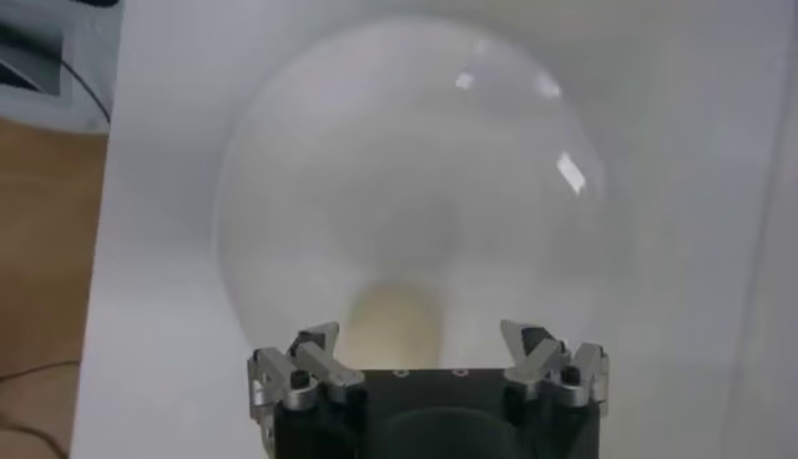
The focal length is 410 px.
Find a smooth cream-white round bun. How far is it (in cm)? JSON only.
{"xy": [392, 331], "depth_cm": 32.8}
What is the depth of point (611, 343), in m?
0.38
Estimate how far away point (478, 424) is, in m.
0.13
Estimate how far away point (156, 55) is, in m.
0.30
